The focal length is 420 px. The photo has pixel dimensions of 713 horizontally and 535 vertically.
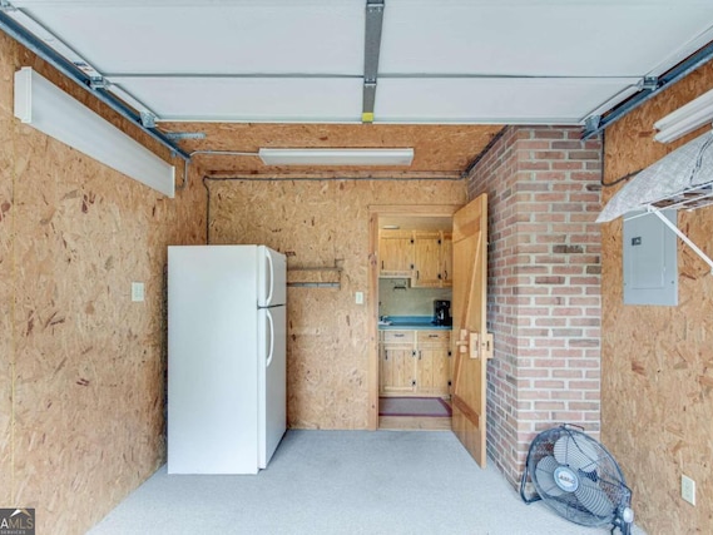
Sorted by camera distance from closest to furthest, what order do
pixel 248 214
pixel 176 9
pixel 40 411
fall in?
1. pixel 176 9
2. pixel 40 411
3. pixel 248 214

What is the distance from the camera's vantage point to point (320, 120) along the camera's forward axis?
2.49 metres

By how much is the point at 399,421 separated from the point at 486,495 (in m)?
1.60

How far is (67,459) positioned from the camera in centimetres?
206

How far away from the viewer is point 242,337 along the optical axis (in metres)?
2.93

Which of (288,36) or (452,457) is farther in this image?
(452,457)

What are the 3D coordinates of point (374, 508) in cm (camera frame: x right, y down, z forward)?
(10, 143, 251)

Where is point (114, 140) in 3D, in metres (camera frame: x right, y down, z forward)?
(-1.39, -0.73, 2.43)

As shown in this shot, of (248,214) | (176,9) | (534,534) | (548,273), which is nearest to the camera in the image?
(176,9)

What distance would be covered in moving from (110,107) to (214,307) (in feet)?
4.50

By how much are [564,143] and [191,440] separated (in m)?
3.18

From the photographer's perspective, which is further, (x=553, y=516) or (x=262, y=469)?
(x=262, y=469)

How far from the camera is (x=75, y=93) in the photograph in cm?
214

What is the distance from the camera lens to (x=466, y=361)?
3.39 metres

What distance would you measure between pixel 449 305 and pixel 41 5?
5318 millimetres

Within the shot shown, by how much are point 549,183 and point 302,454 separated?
2665mm

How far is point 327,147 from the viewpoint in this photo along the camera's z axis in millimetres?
3191

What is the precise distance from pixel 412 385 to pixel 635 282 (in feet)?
11.2

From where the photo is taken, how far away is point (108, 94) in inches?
89.4

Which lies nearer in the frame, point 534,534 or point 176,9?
point 176,9

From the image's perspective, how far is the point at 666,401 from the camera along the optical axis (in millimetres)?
2031

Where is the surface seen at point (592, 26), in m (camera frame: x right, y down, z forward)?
(0.87, -0.89, 1.55)

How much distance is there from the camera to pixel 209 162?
3.60m
